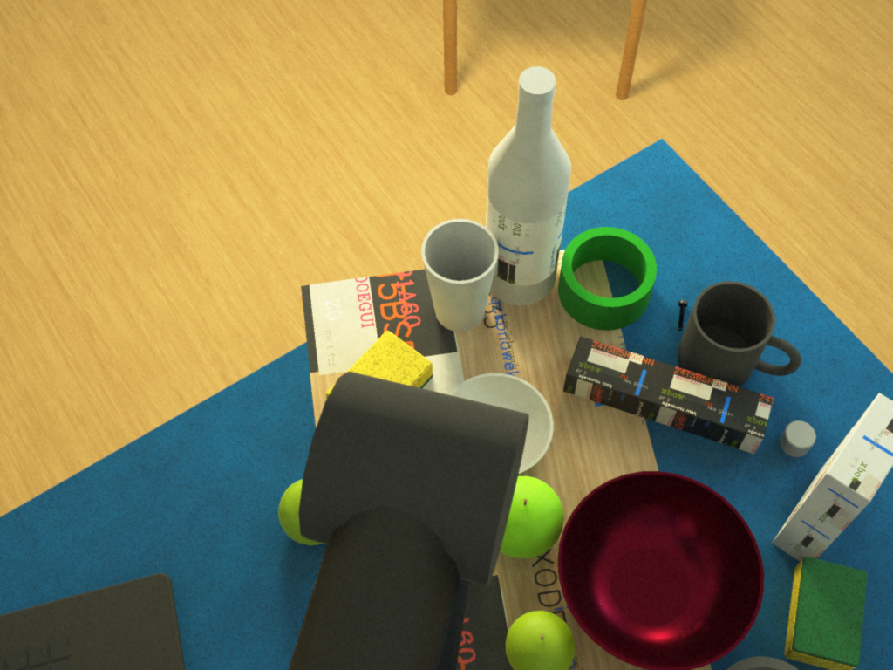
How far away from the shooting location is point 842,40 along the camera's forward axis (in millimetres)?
2497

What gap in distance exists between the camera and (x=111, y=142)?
2379 mm

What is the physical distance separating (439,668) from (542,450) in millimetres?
431

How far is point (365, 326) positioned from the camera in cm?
113.6

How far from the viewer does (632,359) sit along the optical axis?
42.14 inches

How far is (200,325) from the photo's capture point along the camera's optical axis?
2.154 m

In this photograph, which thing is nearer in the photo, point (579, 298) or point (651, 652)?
point (651, 652)

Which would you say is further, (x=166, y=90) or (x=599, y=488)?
(x=166, y=90)

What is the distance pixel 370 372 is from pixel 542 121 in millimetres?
308

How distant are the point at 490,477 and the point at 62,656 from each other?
2.035ft

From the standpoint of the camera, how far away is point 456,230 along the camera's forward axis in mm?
1073

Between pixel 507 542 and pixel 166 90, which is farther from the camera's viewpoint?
pixel 166 90

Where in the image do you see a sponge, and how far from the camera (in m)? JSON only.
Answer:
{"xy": [826, 614], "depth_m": 0.954}

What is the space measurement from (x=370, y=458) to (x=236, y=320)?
1.691m

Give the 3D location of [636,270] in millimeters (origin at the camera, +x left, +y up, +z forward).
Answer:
(-199, 68, 1150)

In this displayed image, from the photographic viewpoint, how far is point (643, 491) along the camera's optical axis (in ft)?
3.288

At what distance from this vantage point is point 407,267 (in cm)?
221.5

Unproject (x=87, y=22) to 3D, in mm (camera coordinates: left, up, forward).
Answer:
(837, 729, 2552)
